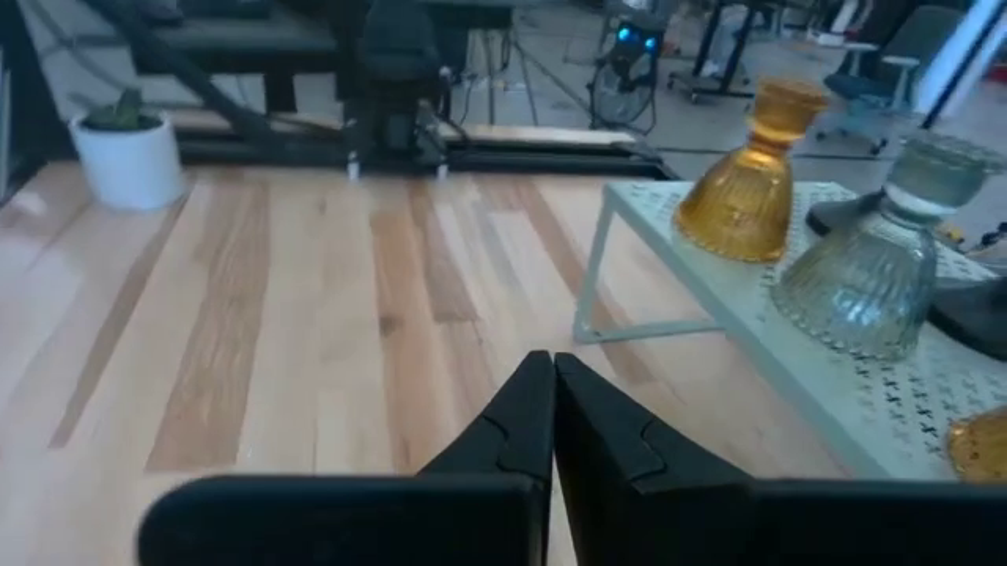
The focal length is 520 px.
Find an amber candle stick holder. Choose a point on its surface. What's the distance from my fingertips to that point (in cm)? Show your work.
Where the fingertips would meet: at (553, 374), depth: about 10.9 cm
Amber candle stick holder: at (732, 214), depth: about 28.3 cm
Ahead = object depth - fingertip depth = 28.3 - 10.9 = 17.4 cm
Right of the fingertips: about 11.6 cm
Down from the fingertips: about -5.8 cm
Distance = sqrt(ahead^2 + right^2 + down^2) = sqrt(17.4^2 + 11.6^2 + (-5.8)^2) = 21.7 cm
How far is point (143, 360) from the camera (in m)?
0.34
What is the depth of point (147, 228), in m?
0.45
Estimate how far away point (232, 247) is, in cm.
45.0
